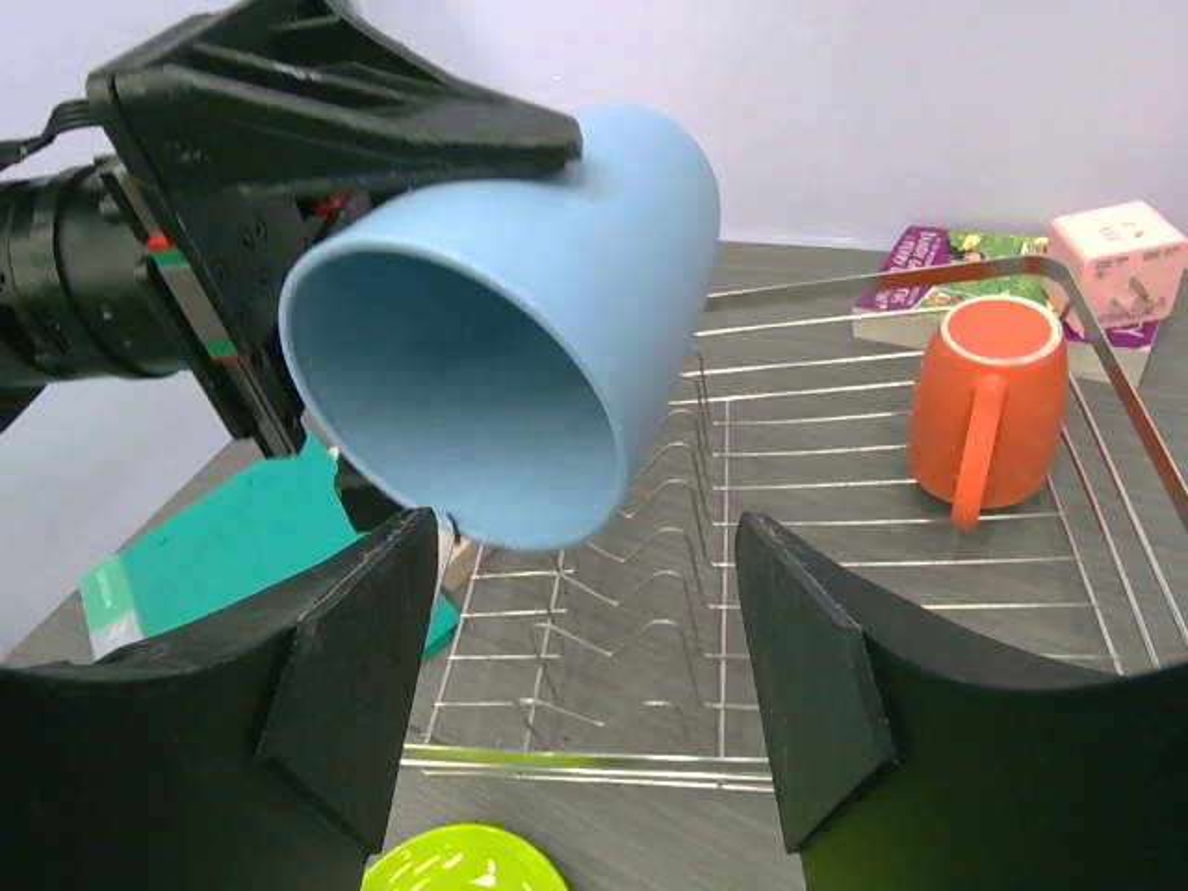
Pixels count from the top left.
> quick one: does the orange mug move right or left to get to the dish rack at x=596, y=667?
left
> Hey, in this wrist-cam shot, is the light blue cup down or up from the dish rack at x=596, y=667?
up
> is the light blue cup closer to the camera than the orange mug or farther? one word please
closer
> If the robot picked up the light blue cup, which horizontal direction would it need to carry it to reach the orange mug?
right
